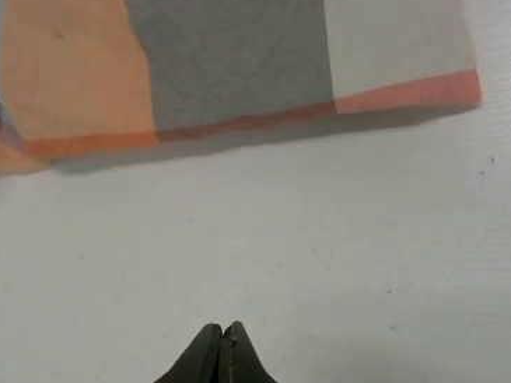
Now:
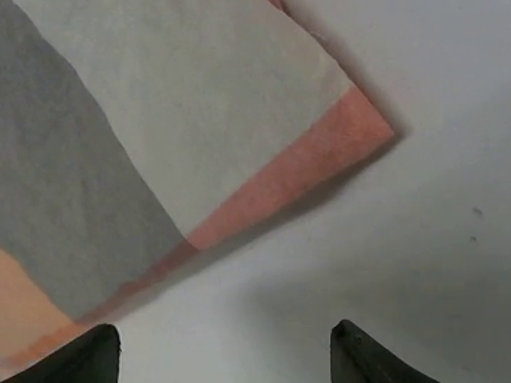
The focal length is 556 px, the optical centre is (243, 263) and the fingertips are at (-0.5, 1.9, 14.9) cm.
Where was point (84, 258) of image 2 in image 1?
[231, 85]
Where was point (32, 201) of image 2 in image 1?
[223, 30]
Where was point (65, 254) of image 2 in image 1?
[214, 76]
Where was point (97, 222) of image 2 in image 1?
[268, 65]
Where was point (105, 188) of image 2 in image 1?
[294, 47]
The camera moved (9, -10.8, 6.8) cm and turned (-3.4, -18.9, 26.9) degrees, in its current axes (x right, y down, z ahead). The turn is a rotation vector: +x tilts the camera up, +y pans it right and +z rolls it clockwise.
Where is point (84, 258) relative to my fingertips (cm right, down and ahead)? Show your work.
In image 1: (231, 85)
Lens distortion: small
Corrected for the turn = (231, 85) rotated by (3.4, 18.9, -26.9) degrees = (321, 27)
Parallax in x = 321 - 84 = 237 px
Pixels from centre = 321 - 243 = 78 px
Depth = (focal length * move right - pixels from centre * move ahead) / parallax = (556 * 9 - 78 * 6.8) / 237 = (5004 - 530.4) / 237 = 4473.6 / 237 = 18.9 cm
Right of the camera = (x - centre x) * depth / focal length = (84 - 243) * 18.9 / 556 = -5.4 cm
Down from the camera = (y - centre y) * depth / focal length = (258 - 263) * 18.9 / 556 = -0.2 cm
From the fingertips = (right, down, depth) - fingertips = (-5.4, -0.2, 18.9) - (-0.5, 1.9, 14.9) = (-4.9, -2.1, 4.0) cm
Would closing now pinch that exact spot? no
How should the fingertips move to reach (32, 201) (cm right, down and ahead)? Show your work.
In image 1: (223, 30)
Lens distortion: small
Corrected for the turn = (223, 30) rotated by (3.4, 18.9, -26.9) degrees = (288, -19)
Parallax in x = 288 - 32 = 256 px
Pixels from centre = 288 - 243 = 45 px
Depth = (focal length * move right - pixels from centre * move ahead) / parallax = (556 * 9 - 45 * 6.8) / 256 = (5004 - 306) / 256 = 4698 / 256 = 18.4 cm
Right of the camera = (x - centre x) * depth / focal length = (32 - 243) * 18.4 / 556 = -7.0 cm
Down from the camera = (y - centre y) * depth / focal length = (201 - 263) * 18.4 / 556 = -2.1 cm
From the fingertips = (right, down, depth) - fingertips = (-7.0, -2.1, 18.4) - (-0.5, 1.9, 14.9) = (-6.5, -4.0, 3.5) cm
Would closing now pinch that exact spot? no
